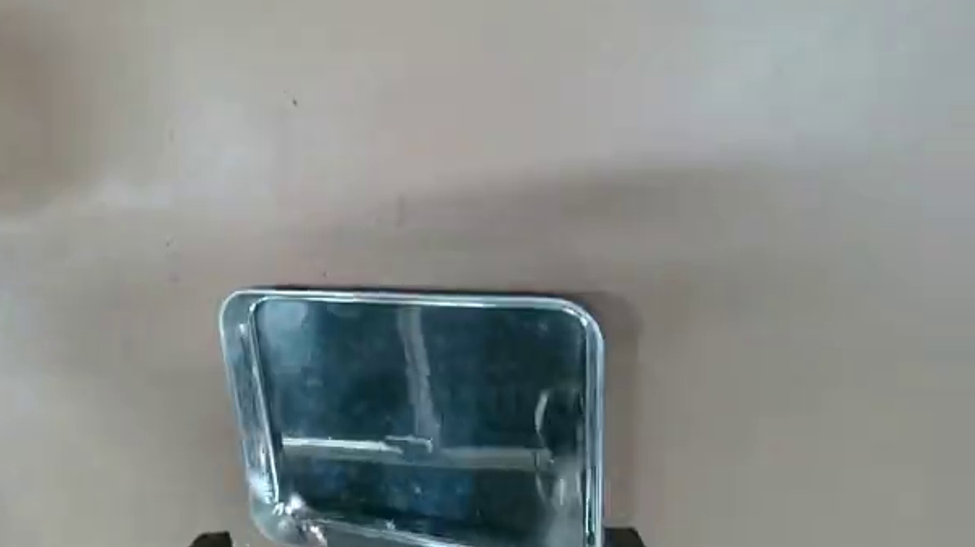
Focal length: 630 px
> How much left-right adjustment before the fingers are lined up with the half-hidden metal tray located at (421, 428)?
18 millimetres to the left.
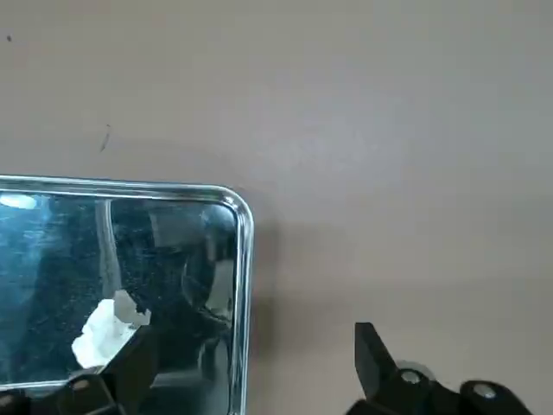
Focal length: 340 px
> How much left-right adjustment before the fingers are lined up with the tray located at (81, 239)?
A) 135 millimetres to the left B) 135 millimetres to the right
A)
